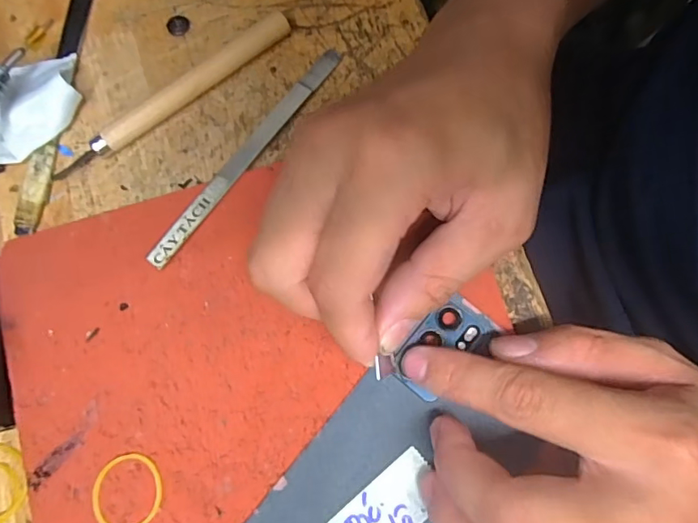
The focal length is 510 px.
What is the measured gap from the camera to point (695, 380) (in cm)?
18.5

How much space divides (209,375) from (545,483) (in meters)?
0.13

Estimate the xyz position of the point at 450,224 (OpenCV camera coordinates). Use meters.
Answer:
(0.036, -0.013, 0.179)

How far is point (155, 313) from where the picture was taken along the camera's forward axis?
214 millimetres

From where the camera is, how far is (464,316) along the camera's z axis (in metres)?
0.21

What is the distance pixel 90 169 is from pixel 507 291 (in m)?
0.20

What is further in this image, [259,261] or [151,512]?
[151,512]

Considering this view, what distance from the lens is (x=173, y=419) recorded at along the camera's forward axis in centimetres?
20.5

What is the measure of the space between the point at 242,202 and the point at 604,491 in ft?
0.56

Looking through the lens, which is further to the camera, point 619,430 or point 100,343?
point 100,343

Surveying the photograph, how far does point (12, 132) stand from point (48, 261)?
65 millimetres

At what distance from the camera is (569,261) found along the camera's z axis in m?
0.38

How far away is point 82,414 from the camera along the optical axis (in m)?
0.20

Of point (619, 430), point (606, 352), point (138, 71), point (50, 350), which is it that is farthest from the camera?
point (138, 71)

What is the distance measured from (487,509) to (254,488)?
92mm

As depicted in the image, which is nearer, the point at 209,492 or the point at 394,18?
the point at 209,492

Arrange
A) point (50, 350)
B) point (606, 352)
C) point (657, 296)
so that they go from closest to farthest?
1. point (606, 352)
2. point (50, 350)
3. point (657, 296)

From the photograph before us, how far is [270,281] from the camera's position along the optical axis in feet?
0.56

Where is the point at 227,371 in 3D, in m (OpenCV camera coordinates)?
(-0.050, 0.045, 0.208)

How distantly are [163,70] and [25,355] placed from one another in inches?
5.60

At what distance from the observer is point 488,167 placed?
0.16 m

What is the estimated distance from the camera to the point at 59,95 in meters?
0.23

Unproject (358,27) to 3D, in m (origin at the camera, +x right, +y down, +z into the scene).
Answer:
(0.005, -0.114, 0.249)
